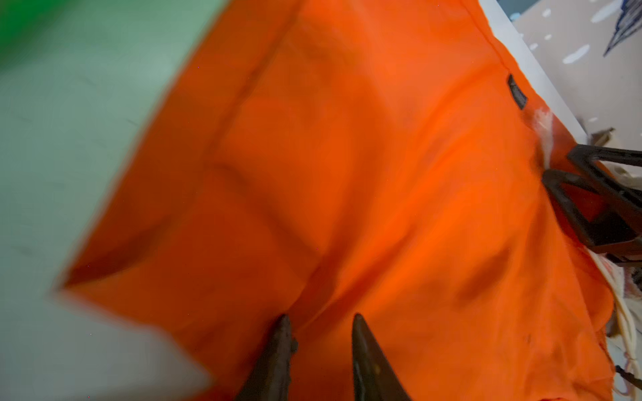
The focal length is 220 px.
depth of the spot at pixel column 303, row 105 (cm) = 10.6
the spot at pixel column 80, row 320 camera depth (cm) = 6.8
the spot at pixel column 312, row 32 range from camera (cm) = 11.1
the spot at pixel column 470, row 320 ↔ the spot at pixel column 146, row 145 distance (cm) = 18.2
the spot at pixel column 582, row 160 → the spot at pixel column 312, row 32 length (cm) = 24.2
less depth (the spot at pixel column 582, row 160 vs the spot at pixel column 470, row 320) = spot at pixel column 470, row 320
